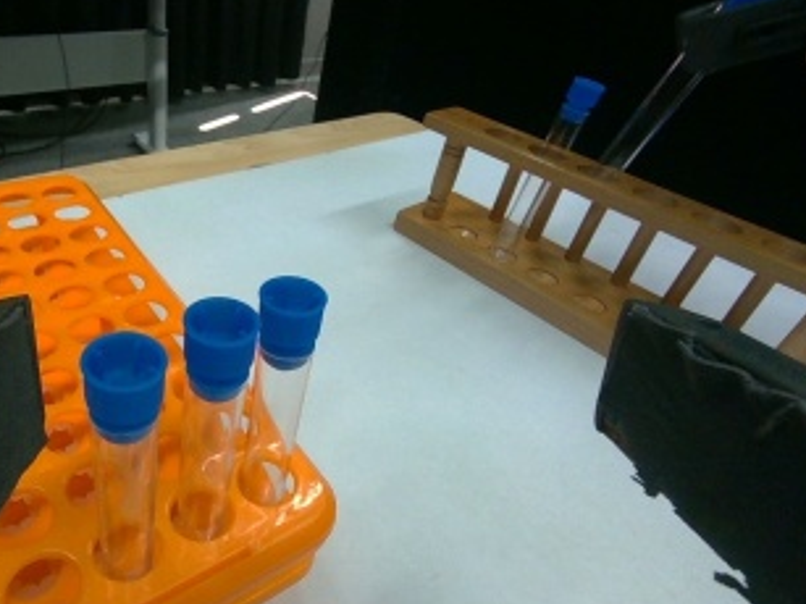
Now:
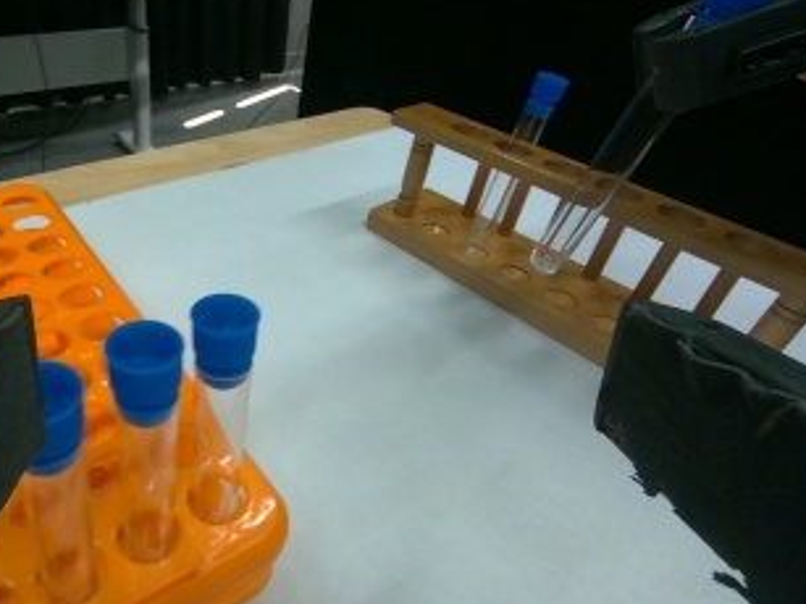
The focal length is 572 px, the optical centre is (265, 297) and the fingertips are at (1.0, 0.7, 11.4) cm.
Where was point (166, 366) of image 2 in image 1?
[242, 341]
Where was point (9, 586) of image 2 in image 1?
[67, 558]
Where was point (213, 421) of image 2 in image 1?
[267, 405]
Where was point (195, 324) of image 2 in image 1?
[262, 303]
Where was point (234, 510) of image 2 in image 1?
[282, 494]
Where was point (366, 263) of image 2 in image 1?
[396, 264]
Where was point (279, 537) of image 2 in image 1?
[328, 520]
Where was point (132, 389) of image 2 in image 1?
[208, 363]
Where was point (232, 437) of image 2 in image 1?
[285, 421]
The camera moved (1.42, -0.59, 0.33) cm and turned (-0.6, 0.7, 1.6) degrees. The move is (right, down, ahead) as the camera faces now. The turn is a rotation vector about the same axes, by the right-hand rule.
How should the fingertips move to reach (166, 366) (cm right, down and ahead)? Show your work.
Match in image 1: (242, 341)
Lens distortion: small
Without the rotation = (242, 341) rotated by (0.6, -0.7, -1.6) degrees = (236, 336)
Shift in x = 236 − 166 = 70 px
Pixels from centre = 236 − 265 = -29 px
Depth = (focal length × move right − pixels from centre × move ahead) / shift = (572 × 1.42 − (-29) × 0.33) / 70 = (812.24 − (-9.57)) / 70 = 821.81 / 70 = 11.7 cm
Right of the camera = (x − centre x) × depth / focal length = (166 − 265) × 11.7 / 572 = -2.0 cm
Down from the camera = (y − centre y) × depth / focal length = (366 − 297) × 11.7 / 572 = 1.4 cm
From the fingertips = (right, down, depth) − fingertips = (-2.0, 1.4, 11.7) − (1.0, 0.7, 11.4) = (-3.0, 0.7, 0.3) cm
Between the fingers? maybe
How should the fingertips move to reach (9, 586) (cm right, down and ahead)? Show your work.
Match in image 1: (67, 558)
Lens distortion: small
Without the rotation = (67, 558) rotated by (0.6, -0.7, -1.6) degrees = (67, 557)
Shift in x = 67 − 9 = 58 px
Pixels from centre = 67 − 265 = -198 px
Depth = (focal length × move right − pixels from centre × move ahead) / shift = (572 × 1.42 − (-198) × 0.33) / 58 = (812.24 − (-65.34)) / 58 = 877.58 / 58 = 15.1 cm
Right of the camera = (x − centre x) × depth / focal length = (9 − 265) × 15.1 / 572 = -6.8 cm
Down from the camera = (y − centre y) × depth / focal length = (586 − 297) × 15.1 / 572 = 7.6 cm
From the fingertips = (right, down, depth) − fingertips = (-6.8, 7.6, 15.1) − (1.0, 0.7, 11.4) = (-7.8, 6.9, 3.7) cm
Between the fingers? no
